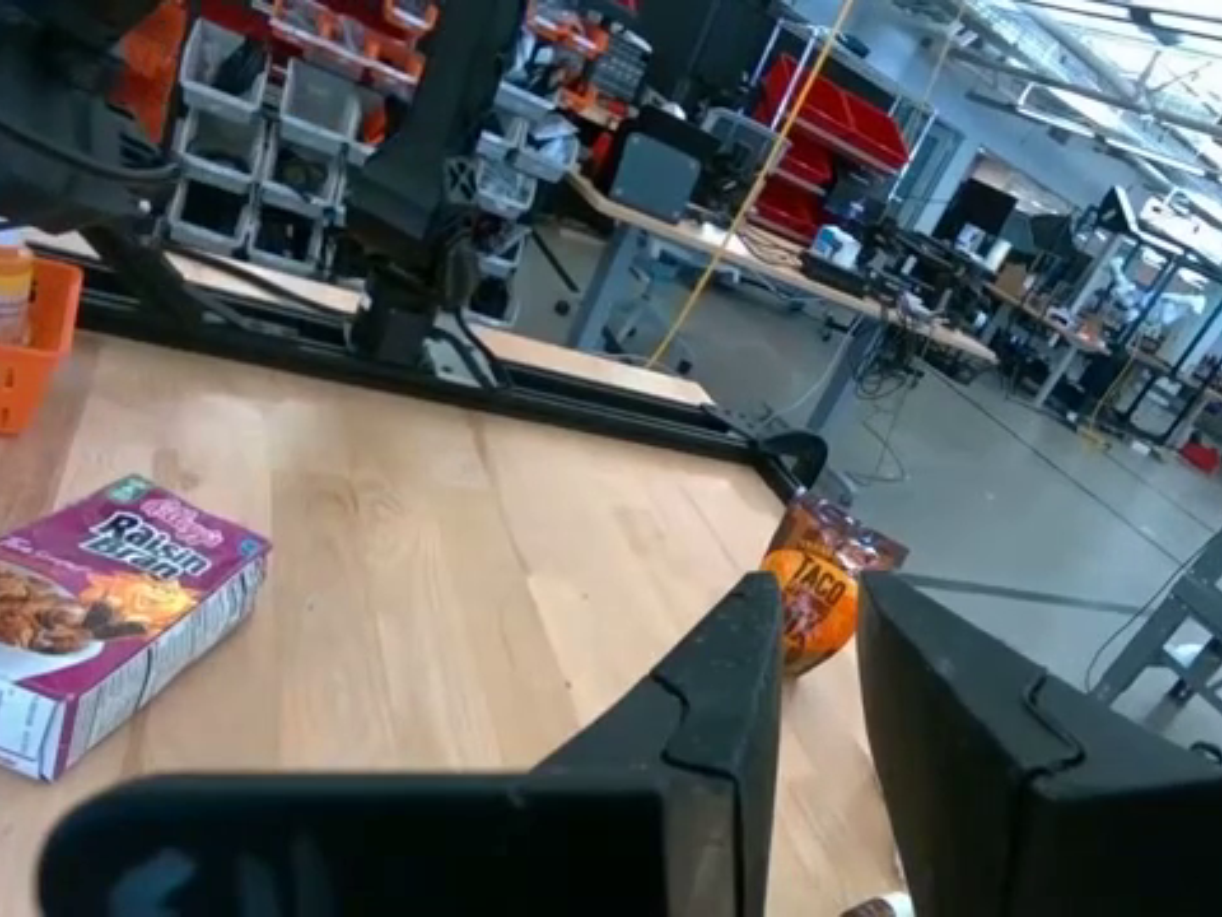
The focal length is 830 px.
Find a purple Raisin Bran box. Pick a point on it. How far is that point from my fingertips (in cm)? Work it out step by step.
Where the fingertips would meet: at (815, 602), depth ≈ 10.9 cm
Purple Raisin Bran box: at (64, 620), depth ≈ 29.1 cm
Ahead = object depth − fingertip depth = 29.1 − 10.9 = 18.2 cm
Right of the fingertips ≈ -25.0 cm
Down from the fingertips ≈ 3.8 cm
Total distance = √(ahead² + right² + down²) = √(18.2² + (-25.0)² + 3.8²) = 31.2 cm
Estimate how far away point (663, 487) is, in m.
0.705
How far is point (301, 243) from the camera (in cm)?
199.1
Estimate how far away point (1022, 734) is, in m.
0.063
